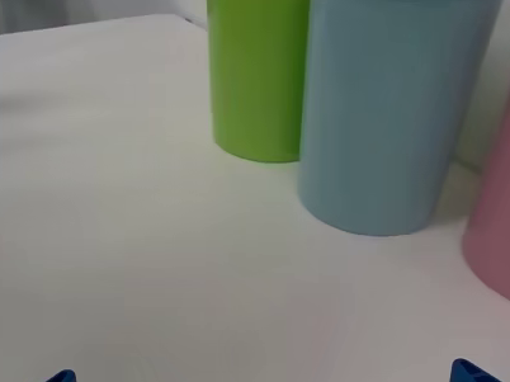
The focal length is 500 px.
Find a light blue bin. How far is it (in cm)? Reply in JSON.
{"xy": [392, 70], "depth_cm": 38.6}
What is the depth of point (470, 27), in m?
0.368
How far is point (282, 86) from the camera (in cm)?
53.1
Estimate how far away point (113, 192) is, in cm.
53.1
